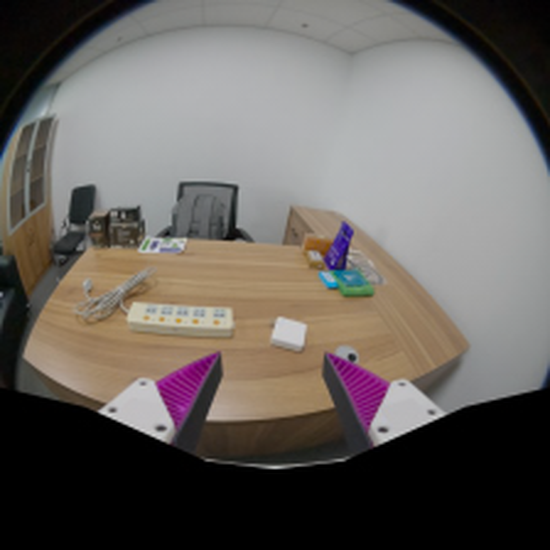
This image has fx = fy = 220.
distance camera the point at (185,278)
Roughly 0.638 metres.
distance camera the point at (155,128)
Roughly 1.283 metres.
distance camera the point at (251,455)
Roughly 0.741 metres.
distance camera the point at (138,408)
Roughly 0.063 metres.
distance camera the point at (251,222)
Roughly 2.017 metres.
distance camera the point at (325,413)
Roughly 0.384 metres.
